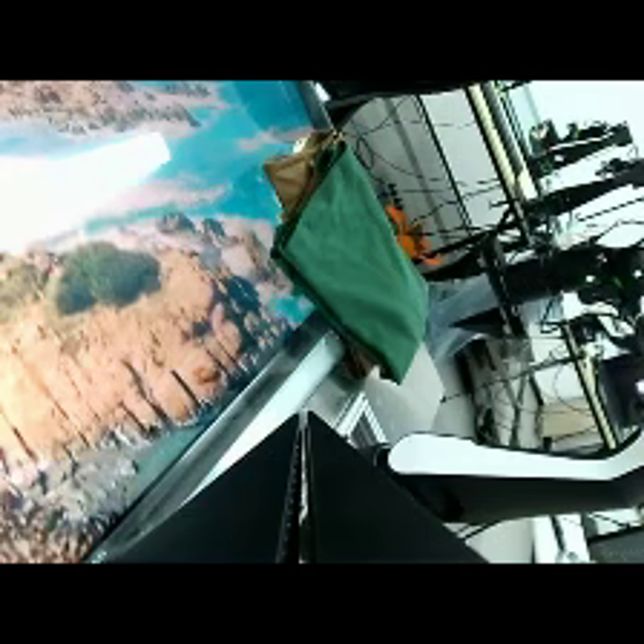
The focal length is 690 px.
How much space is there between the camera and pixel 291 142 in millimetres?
1017

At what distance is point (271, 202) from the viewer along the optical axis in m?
0.909

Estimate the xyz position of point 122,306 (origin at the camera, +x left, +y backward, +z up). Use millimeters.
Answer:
(158, -614, 24)

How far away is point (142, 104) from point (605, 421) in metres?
2.496

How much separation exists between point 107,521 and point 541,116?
3.884 metres

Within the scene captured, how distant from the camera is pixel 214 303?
28.98 inches

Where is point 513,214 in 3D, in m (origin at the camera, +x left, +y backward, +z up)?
(-0.755, -2.447, 0.422)

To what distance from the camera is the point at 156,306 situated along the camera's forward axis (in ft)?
2.147

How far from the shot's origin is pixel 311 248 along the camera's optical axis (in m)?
0.883

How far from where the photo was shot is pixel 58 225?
57.6 cm

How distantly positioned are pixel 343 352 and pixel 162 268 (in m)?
0.357

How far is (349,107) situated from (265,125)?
896 mm

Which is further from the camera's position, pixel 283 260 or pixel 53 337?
pixel 283 260

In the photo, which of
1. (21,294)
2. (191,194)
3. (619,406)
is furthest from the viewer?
(619,406)

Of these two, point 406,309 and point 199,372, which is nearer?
point 199,372

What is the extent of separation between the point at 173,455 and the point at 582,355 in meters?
2.358

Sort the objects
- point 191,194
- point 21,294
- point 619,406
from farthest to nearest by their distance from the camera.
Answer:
point 619,406
point 191,194
point 21,294

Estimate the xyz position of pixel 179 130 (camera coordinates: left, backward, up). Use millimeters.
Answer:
(135, -775, 227)

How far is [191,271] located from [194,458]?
7.69 inches

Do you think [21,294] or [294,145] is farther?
[294,145]

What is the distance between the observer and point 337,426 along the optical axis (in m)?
0.871

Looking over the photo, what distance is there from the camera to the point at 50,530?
489mm

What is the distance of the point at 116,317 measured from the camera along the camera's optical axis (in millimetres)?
604
